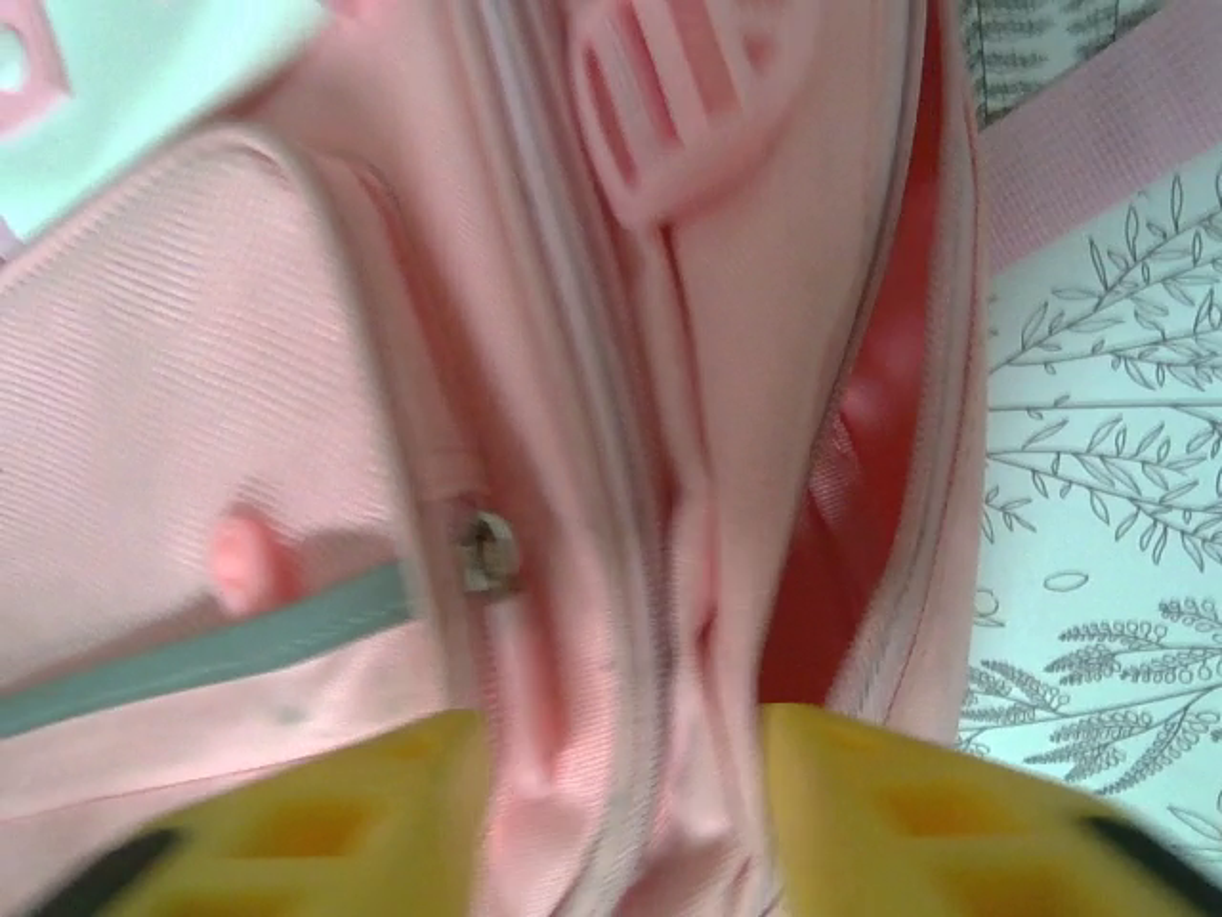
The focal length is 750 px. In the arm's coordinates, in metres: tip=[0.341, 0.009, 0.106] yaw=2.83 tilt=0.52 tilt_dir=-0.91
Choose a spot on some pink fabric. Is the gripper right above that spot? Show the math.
Pink fabric: at (1135, 113)
Going straight down, the gripper lands at: (706, 648)
Error right in the picture ≈ 0.062 m
Error up in the picture ≈ 0.089 m
Picture right, in the arm's axes = (cos(yaw), sin(yaw)) = (cos(2.83), sin(2.83)) = (-0.952, 0.307)
Picture up, in the arm's axes = (-sin(yaw), cos(yaw)) = (-0.307, -0.952)
Move = error right × picture right + error up × picture up = 0.062 × (-0.952, 0.307) + 0.089 × (-0.307, -0.952) = (-0.086, -0.066) m
Goal = tip + move = (0.341, 0.009) + (-0.086, -0.066) = (0.255, -0.057) m
Distance to move = √((-0.086)² + (-0.066)²) = 0.108 m
Lined up (within 0.02 m)? 0.108 ≥ 0.02, so no
